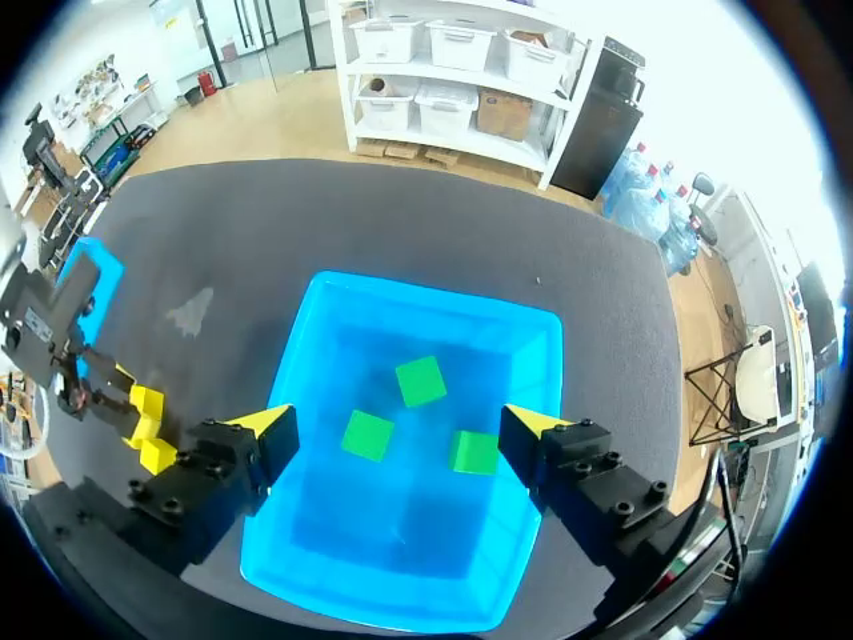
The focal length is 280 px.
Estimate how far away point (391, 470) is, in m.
0.19
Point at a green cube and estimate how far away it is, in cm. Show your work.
Position in the image: (421, 383)
Endpoints: (400, 388), (440, 375)
Span in pixels = √((440 - 400)² + (388 - 375)²) = 42 px
Physical span ≈ 2.9 cm
Distance = focal length · physical span / span in pixels = 280 · 2.9 / 42 = 19.3 cm
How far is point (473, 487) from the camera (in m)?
0.18
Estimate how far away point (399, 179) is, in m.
0.32
